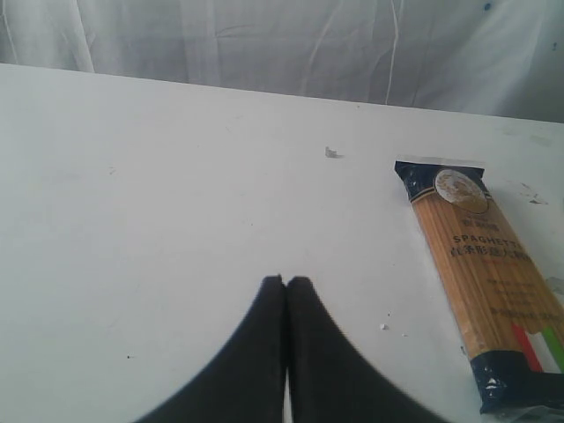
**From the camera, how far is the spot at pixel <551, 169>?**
Estimated at 56.3 centimetres.

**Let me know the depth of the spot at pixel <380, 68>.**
Depth: 80.5 centimetres.

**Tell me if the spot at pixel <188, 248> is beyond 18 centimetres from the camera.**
Yes

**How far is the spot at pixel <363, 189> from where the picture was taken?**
Looks like 49.2 centimetres.

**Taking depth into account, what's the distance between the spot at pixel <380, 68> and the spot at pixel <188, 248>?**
Looks like 56.8 centimetres.

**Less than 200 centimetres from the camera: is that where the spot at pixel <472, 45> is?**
Yes

